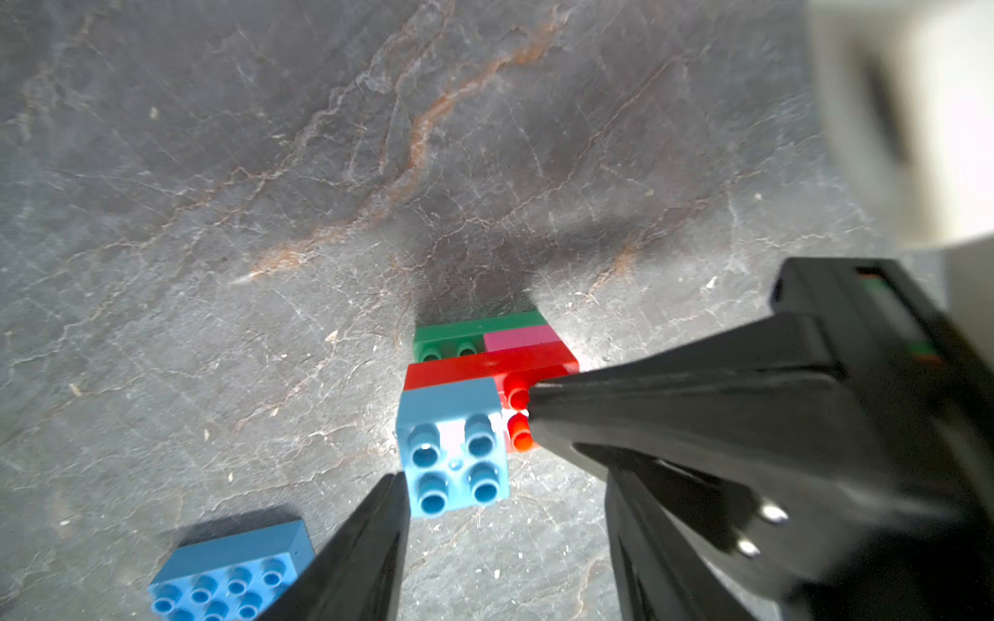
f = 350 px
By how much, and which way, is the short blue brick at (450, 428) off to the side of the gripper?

For the short blue brick at (450, 428): 0.015 metres left.

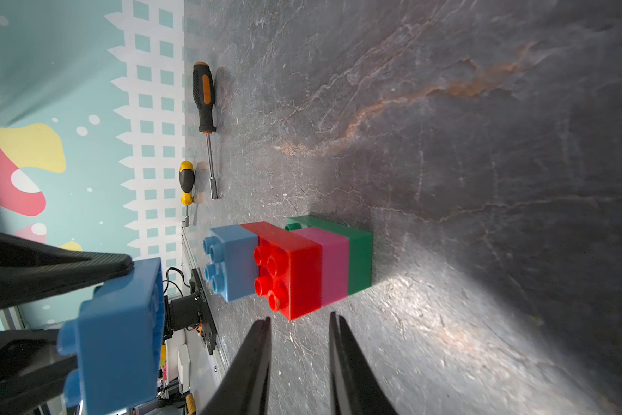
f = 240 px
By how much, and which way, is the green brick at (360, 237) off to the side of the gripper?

For the green brick at (360, 237): 0.031 metres right.

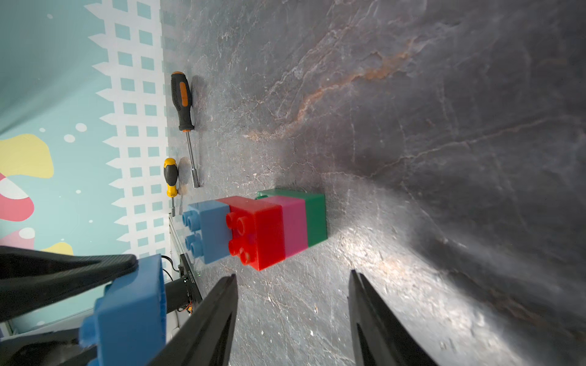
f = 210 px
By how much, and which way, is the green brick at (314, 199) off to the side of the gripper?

For the green brick at (314, 199): 0.012 metres right.

